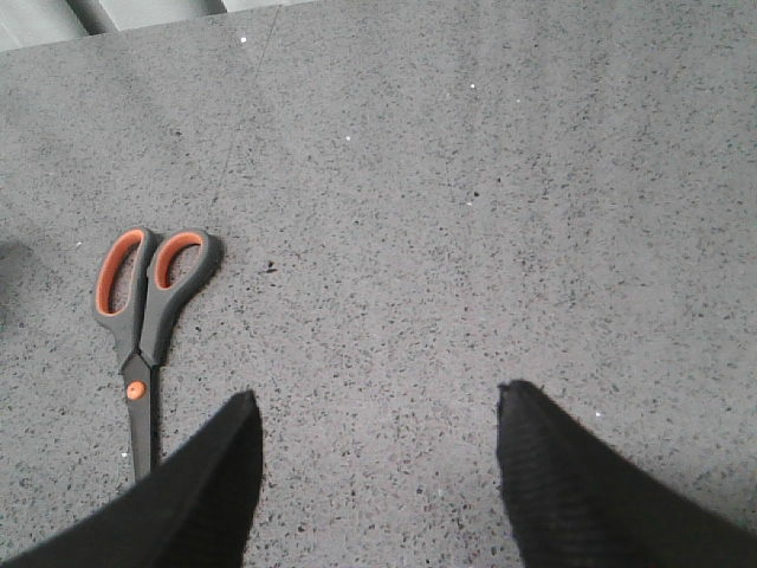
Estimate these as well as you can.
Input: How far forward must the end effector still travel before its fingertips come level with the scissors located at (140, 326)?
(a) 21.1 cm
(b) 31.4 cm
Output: (a) 21.1 cm
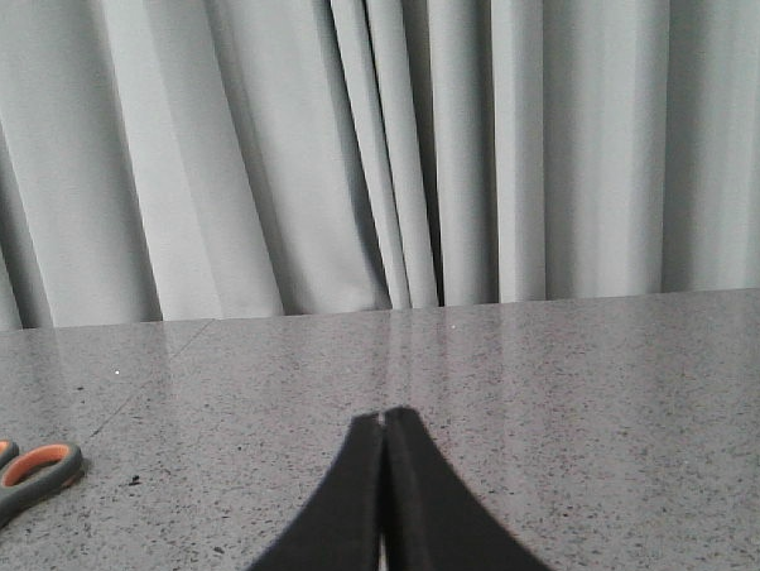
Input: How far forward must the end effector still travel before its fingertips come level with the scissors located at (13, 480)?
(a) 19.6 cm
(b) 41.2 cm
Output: (a) 19.6 cm
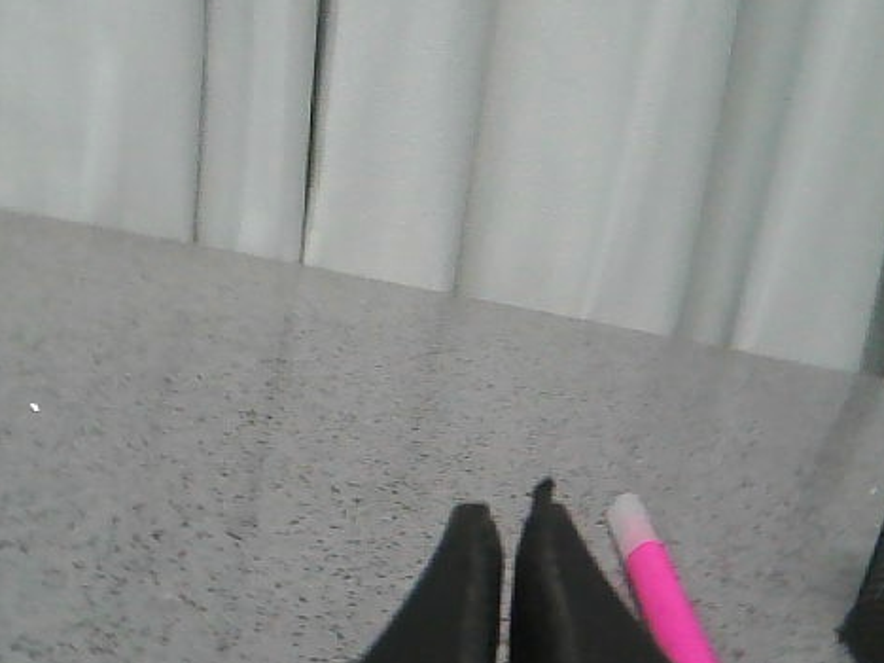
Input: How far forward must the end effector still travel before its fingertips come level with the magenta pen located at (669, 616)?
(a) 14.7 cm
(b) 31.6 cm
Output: (a) 14.7 cm
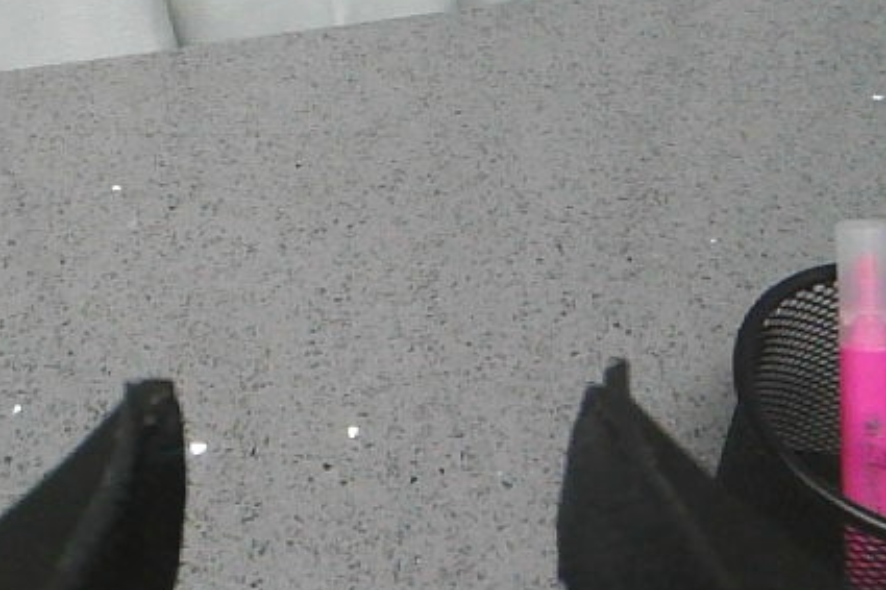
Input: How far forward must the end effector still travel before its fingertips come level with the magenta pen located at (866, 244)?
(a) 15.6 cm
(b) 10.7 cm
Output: (a) 15.6 cm
